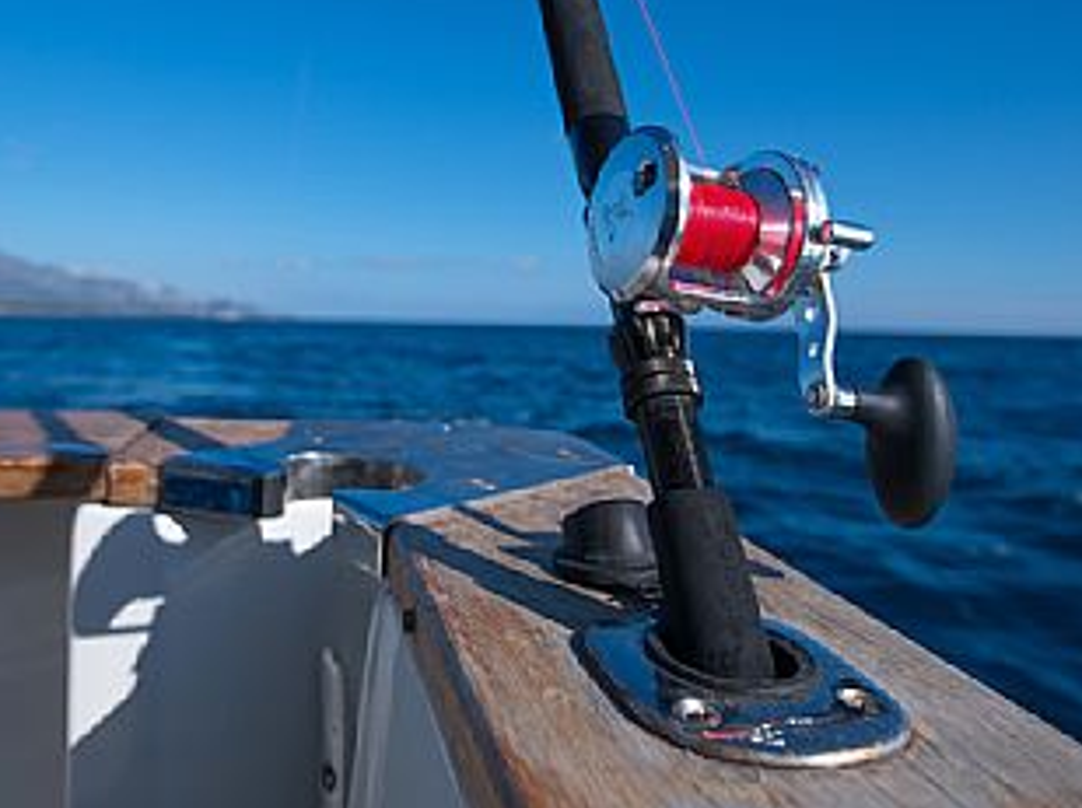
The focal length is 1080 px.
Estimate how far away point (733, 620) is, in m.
0.362
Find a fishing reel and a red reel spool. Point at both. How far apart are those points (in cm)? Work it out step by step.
Fishing reel: at (761, 281), depth ≈ 36.7 cm
Red reel spool: at (719, 229), depth ≈ 35.1 cm
Gap across the image ≈ 2.4 cm
Depth gap = 36.7 − 35.1 = 1.6 cm
Distance = √(gap across the image² + depth gap²) = √(2.4² + 1.6²) = 2.9 cm
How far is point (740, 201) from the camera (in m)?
0.356
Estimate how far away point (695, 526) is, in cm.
37.5
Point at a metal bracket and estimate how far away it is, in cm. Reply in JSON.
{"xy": [751, 715], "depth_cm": 34.2}
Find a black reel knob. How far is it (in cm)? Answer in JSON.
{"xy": [908, 442], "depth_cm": 35.6}
